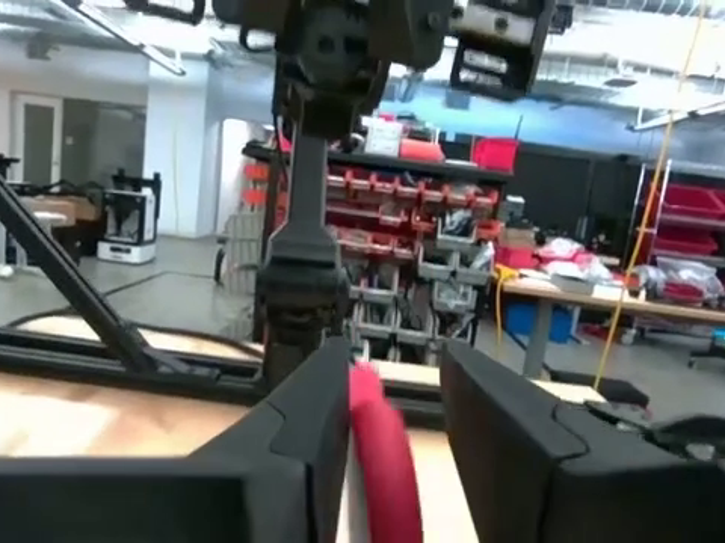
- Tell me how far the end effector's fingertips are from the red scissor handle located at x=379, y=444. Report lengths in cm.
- 2.5 cm
